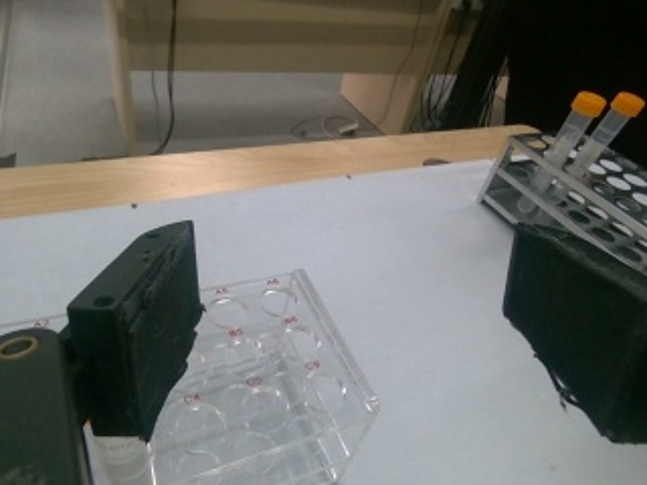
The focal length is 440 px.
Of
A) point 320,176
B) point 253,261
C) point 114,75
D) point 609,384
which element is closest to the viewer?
point 609,384

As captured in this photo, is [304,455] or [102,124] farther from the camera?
[102,124]

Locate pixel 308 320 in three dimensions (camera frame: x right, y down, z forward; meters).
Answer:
(-0.007, 0.035, 0.195)

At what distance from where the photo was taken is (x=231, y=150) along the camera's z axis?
1.538ft

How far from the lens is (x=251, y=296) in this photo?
20.0 centimetres

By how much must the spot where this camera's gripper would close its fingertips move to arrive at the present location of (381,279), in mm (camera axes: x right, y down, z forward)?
(37, 26, 218)

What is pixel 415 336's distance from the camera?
0.966ft

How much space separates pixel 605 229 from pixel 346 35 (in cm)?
141.2

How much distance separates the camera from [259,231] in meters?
0.346

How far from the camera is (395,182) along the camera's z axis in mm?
440

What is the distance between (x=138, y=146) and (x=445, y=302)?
153.7cm

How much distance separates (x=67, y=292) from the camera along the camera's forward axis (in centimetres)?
26.5

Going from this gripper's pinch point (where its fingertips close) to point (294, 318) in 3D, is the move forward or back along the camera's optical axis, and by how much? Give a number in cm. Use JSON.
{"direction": "forward", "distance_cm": 8.3}

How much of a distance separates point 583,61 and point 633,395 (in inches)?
54.51

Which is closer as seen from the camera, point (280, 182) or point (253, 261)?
point (253, 261)

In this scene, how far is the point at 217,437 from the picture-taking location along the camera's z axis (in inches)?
5.92

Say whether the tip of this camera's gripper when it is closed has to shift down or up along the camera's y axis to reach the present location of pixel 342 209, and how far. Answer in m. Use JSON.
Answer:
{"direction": "up", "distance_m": 0.031}

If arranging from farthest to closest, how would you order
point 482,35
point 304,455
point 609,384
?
1. point 482,35
2. point 304,455
3. point 609,384

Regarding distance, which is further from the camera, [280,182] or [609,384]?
[280,182]

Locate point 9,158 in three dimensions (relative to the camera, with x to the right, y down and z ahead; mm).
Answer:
(-1083, -289, 1458)

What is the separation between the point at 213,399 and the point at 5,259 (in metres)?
0.206

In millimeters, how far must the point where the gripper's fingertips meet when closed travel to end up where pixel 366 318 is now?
195

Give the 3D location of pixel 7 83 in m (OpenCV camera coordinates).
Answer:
(-1.396, -0.700, 1.867)

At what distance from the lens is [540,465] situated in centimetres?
24.2

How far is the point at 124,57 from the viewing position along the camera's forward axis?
134.0 centimetres

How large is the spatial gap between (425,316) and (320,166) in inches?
8.99

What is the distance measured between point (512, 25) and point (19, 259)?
1519mm
